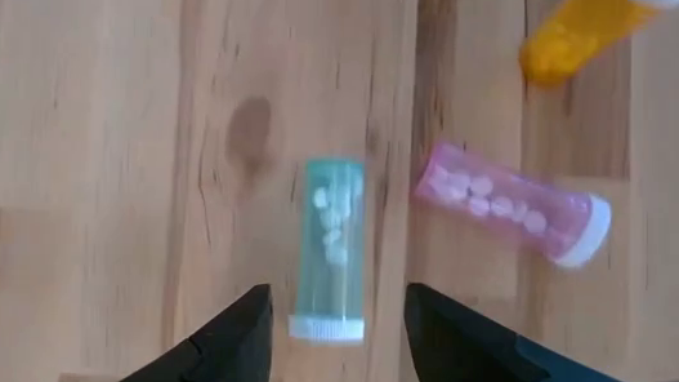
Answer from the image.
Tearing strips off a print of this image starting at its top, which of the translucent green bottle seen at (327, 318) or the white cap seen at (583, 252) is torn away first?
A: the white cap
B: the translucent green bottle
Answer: A: the white cap
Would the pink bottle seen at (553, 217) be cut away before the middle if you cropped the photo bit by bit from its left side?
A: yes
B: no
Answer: B: no
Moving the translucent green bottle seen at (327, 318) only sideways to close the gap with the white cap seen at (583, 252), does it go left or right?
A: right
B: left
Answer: A: right
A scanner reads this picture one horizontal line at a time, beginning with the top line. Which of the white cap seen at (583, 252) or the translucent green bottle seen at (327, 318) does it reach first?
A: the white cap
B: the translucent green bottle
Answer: A: the white cap
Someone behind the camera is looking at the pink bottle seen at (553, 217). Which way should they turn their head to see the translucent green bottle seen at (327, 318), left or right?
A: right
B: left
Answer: B: left
